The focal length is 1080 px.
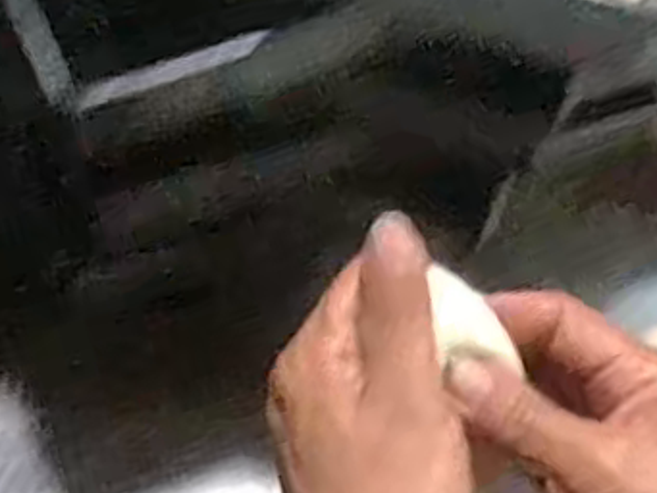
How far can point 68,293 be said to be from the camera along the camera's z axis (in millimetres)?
679

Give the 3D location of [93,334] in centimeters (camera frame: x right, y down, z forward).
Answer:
(-14.7, 5.4, 68.3)

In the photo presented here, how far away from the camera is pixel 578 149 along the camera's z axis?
747mm

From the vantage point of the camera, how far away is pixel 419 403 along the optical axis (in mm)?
347

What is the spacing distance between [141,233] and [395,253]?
1.163 feet

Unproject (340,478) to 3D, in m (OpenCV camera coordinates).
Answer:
(0.004, 0.071, 0.337)

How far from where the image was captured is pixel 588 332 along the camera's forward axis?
37.4 centimetres

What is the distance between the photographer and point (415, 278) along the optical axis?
1.174ft

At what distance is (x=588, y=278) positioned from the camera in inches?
30.74

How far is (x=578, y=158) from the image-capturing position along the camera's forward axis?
75.2 centimetres

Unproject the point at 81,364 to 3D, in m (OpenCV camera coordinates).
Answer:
(-0.154, 0.074, 0.682)

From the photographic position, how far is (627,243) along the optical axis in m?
0.766

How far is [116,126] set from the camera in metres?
0.664
